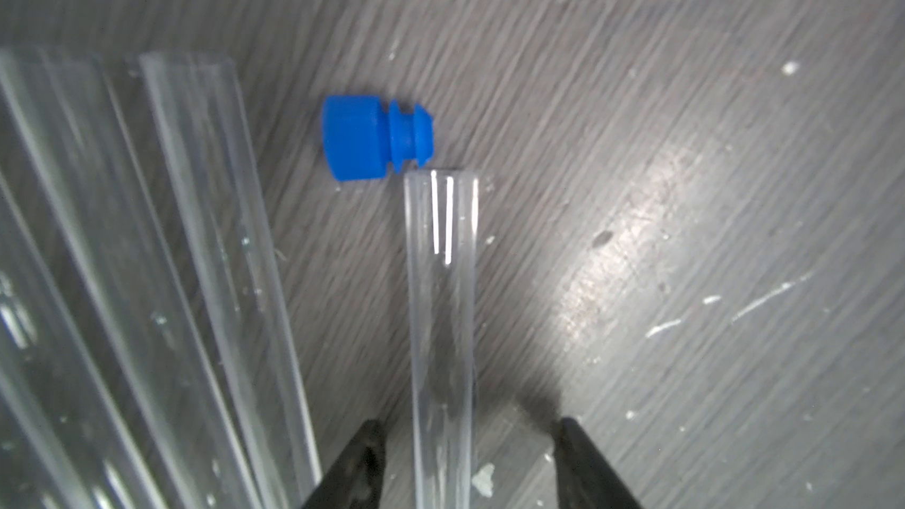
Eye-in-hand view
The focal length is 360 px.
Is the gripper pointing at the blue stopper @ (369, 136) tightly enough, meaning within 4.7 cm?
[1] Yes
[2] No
2
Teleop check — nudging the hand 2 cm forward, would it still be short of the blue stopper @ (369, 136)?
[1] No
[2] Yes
1
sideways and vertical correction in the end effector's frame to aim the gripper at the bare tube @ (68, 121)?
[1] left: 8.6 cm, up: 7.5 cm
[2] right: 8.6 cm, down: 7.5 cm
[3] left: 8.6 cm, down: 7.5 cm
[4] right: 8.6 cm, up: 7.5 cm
1
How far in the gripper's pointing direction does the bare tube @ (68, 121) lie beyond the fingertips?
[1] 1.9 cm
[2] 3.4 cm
1
